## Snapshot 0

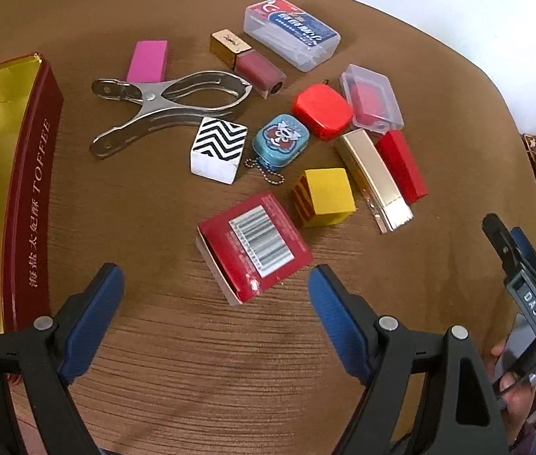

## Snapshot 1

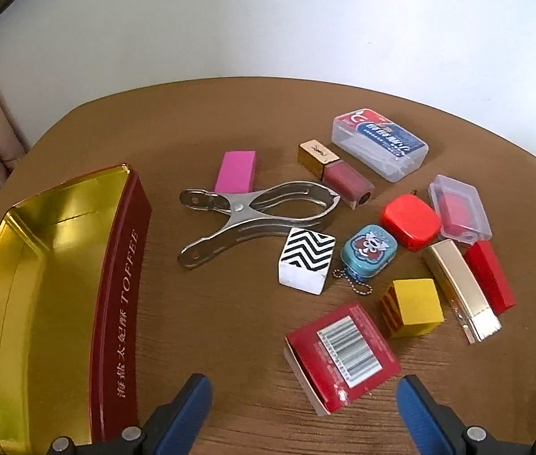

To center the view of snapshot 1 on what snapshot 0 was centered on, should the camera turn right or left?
right
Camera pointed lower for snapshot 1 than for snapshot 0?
no
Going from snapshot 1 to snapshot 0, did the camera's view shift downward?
yes
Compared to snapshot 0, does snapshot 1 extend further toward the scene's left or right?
left
